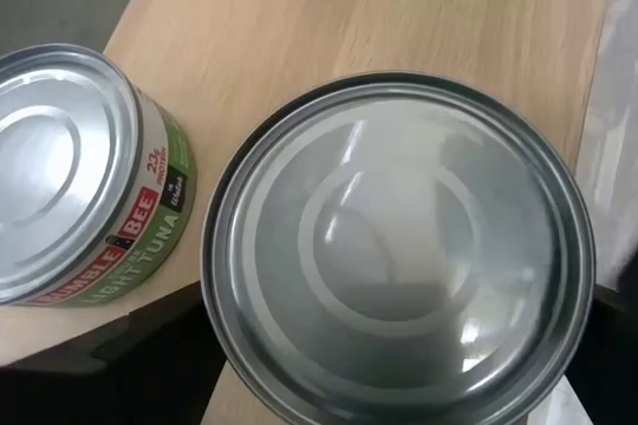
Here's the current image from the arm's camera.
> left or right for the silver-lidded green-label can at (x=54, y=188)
left
